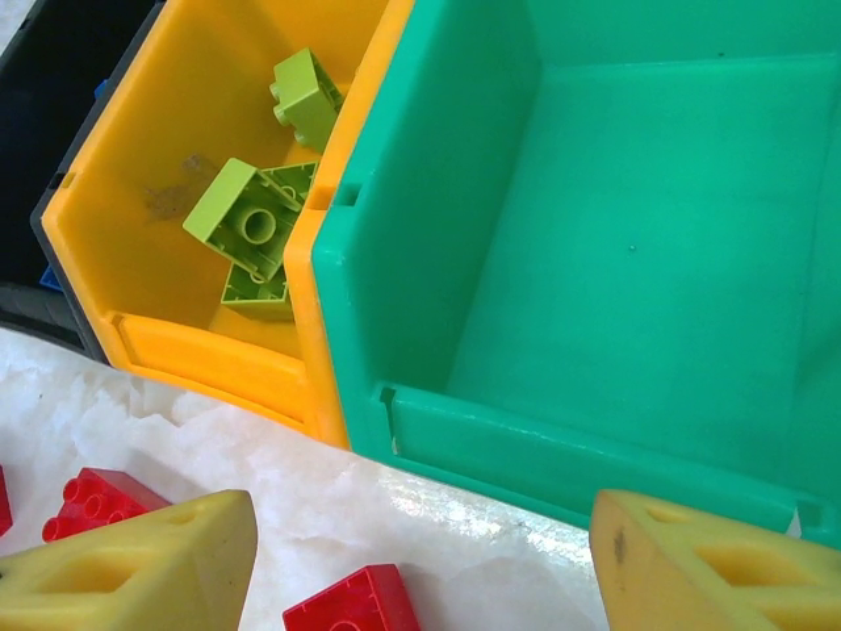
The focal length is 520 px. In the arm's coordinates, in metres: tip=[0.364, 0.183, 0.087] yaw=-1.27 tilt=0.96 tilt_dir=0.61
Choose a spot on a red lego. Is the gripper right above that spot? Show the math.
Red lego: at (355, 607)
Where the gripper would land: (524, 535)
Gap right in the picture ≈ -0.046 m
Gap up in the picture ≈ -0.019 m
Picture right, in the arm's axes = (cos(yaw), sin(yaw)) = (cos(-1.27), sin(-1.27)) = (0.296, -0.955)
Picture up, in the arm's axes = (-sin(yaw), cos(yaw)) = (0.955, 0.296)
Move = gap right · picture right + gap up · picture up = -0.046 · (0.296, -0.955) + (-0.019) · (0.955, 0.296) = (-0.032, 0.038) m
Goal = tip + move = (0.364, 0.183) + (-0.032, 0.038) = (0.332, 0.221) m
Length of the move = √((-0.032)² + 0.038²) = 0.050 m
Lined up (within 0.02 m)? 0.050 ≥ 0.02, so no
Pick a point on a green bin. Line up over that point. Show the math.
Green bin: at (565, 447)
Where the gripper would land: (524, 535)
Gap right in the picture ≈ 0.022 m
Gap up in the picture ≈ 0.015 m
Picture right, in the arm's axes = (cos(yaw), sin(yaw)) = (cos(-1.27), sin(-1.27)) = (0.296, -0.955)
Picture up, in the arm's axes = (-sin(yaw), cos(yaw)) = (0.955, 0.296)
Move = gap right · picture right + gap up · picture up = 0.022 · (0.296, -0.955) + 0.015 · (0.955, 0.296) = (0.021, -0.017) m
Goal = tip + move = (0.364, 0.183) + (0.021, -0.017) = (0.385, 0.166) m
Length of the move = √(0.021² + (-0.017)²) = 0.027 m
Already lined up (within 0.02 m)? 0.027 ≥ 0.02, so no
